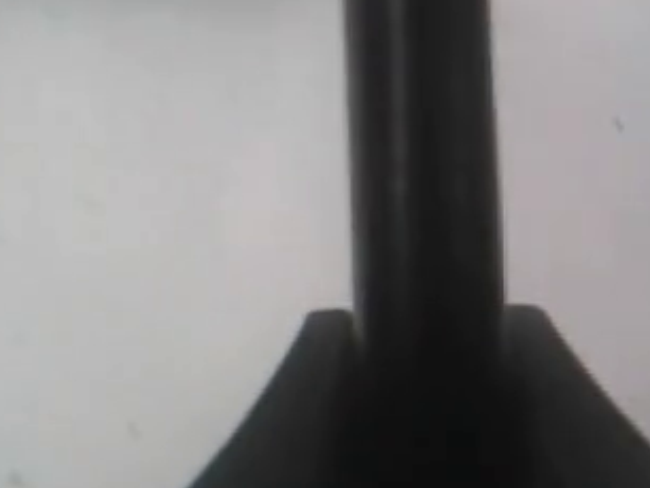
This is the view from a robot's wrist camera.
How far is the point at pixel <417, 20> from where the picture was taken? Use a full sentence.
The distance from the camera to the point at pixel <417, 20> is 3.9 in.
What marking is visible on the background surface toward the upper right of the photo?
A small dark speck.
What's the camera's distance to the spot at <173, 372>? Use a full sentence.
The distance from the camera to the spot at <173, 372> is 10.2 in.
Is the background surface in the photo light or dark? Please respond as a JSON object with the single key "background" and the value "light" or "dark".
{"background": "light"}
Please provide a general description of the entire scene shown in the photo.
A dark, smooth, upright bar extends from the top of the photo down toward the bottom, where dark, sloping shapes flank it on either side. The background is a plain, pale grey surface with a few small specks. The image is somewhat blurry, and no other distinct objects are visible.
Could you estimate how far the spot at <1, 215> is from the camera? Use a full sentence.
The depth of the spot at <1, 215> is 10.2 in.
